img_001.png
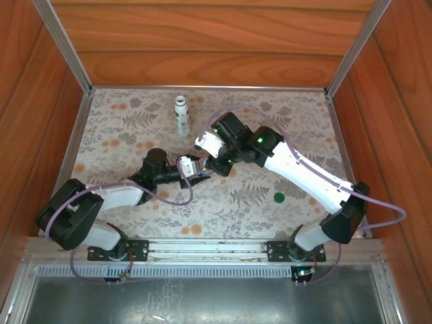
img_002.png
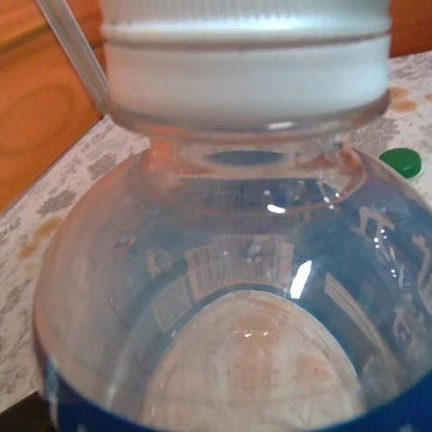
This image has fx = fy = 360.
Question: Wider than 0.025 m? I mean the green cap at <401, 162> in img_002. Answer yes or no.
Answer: Yes

